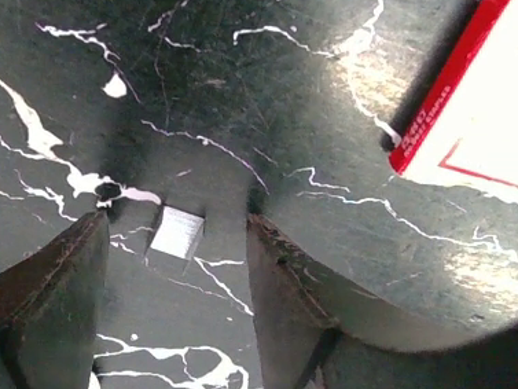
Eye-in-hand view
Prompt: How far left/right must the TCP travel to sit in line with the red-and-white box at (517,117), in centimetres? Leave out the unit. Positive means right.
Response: +7.5

